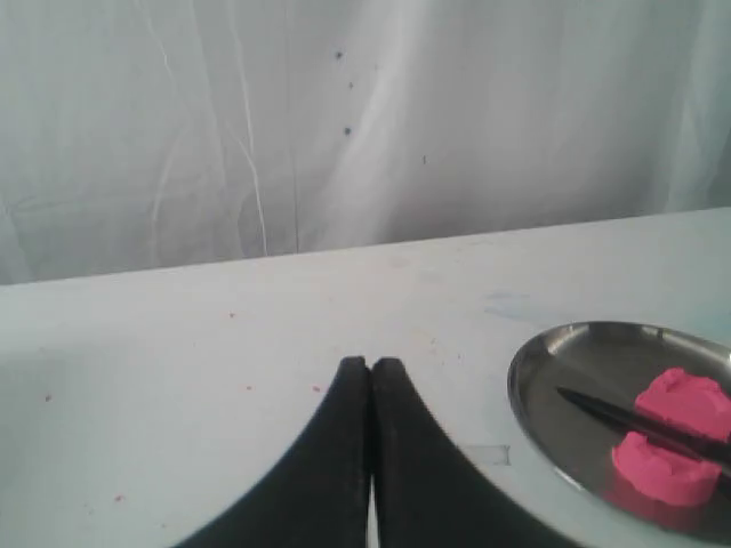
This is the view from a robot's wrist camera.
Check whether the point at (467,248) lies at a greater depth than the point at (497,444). yes
